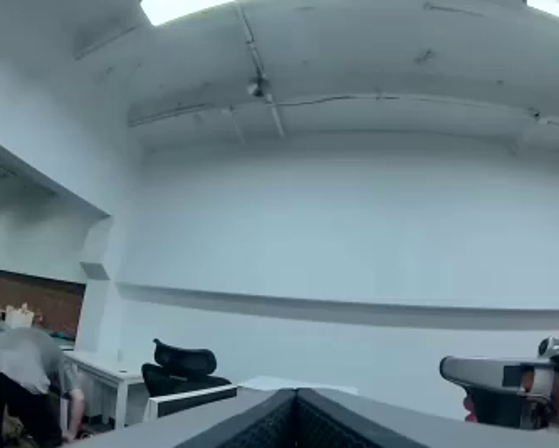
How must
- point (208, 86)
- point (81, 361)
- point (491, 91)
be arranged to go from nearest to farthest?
1. point (81, 361)
2. point (491, 91)
3. point (208, 86)

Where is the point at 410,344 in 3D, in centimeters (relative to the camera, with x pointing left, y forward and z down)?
(-98.0, 160.5, 87.8)

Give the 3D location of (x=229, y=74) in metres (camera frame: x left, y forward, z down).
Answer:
(0.466, 2.237, -1.394)

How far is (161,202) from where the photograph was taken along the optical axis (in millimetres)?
2616

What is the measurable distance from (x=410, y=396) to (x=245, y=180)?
2314 millimetres

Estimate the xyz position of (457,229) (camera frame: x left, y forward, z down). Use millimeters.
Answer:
(-1390, 1745, -1)

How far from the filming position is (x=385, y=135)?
229.1 centimetres

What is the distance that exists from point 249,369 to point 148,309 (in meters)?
1.205

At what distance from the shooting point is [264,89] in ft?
6.199

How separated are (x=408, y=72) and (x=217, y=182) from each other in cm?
200.6

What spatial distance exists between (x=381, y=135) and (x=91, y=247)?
10.292 ft

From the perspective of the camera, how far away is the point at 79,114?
2057 mm

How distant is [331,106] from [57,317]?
3945 millimetres

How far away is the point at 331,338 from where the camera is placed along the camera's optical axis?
5.814ft

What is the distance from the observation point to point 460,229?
1738 millimetres

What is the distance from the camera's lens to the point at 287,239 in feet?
6.764

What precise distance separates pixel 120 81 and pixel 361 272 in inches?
118.64

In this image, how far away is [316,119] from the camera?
7.777 feet

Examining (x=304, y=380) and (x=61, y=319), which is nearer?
(x=304, y=380)

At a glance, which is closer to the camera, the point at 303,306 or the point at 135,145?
the point at 303,306

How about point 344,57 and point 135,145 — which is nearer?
point 344,57

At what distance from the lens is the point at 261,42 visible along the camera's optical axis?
1.952 meters

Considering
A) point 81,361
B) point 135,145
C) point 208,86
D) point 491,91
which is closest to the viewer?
point 81,361
